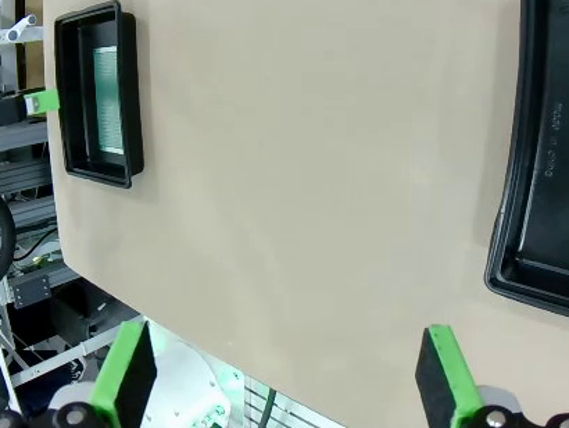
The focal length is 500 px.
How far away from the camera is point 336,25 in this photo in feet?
1.09

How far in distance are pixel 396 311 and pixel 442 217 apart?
3.35 inches

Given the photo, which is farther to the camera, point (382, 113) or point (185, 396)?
point (185, 396)

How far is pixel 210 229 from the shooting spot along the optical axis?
0.47 m

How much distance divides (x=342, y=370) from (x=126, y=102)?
0.33 meters

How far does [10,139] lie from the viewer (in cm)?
146.0

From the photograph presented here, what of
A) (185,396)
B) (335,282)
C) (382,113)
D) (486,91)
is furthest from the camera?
(185,396)

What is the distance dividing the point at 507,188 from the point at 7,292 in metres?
1.73

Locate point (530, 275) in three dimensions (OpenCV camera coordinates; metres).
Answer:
(0.149, 0.038, 0.274)

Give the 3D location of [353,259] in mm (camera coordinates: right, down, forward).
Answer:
(52, 35, 375)

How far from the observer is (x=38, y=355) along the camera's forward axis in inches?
89.96

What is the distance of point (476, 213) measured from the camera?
305 millimetres

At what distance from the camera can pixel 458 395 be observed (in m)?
0.11

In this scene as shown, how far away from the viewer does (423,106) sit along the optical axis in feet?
1.01

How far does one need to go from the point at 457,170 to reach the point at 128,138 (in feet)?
1.05

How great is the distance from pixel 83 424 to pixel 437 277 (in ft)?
0.92

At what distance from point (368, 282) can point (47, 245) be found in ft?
6.16

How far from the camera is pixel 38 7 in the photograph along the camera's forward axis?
150.2cm

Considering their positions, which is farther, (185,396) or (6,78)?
(6,78)

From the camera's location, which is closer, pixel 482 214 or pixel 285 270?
pixel 482 214

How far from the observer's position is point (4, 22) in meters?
1.68

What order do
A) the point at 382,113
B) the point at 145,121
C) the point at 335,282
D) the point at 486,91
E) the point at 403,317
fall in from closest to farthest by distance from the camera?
the point at 486,91 → the point at 382,113 → the point at 403,317 → the point at 335,282 → the point at 145,121

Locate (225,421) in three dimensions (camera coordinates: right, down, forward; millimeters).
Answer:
(-93, 333, 745)
